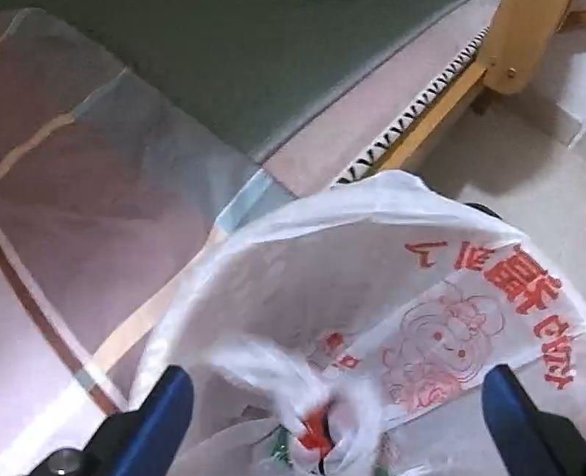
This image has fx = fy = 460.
1. Find the real distance, not the image one, between the spot at pixel [274, 287] and the spot at pixel [389, 227].
0.077 m.
2. What's the depth of the spot at pixel [389, 227] in this frame?
0.268 m.
3. Tell me the distance from the viewpoint to the spot at pixel [164, 381].
0.102 m.
4. What is the depth value of the spot at pixel [395, 257]?
0.291 m.
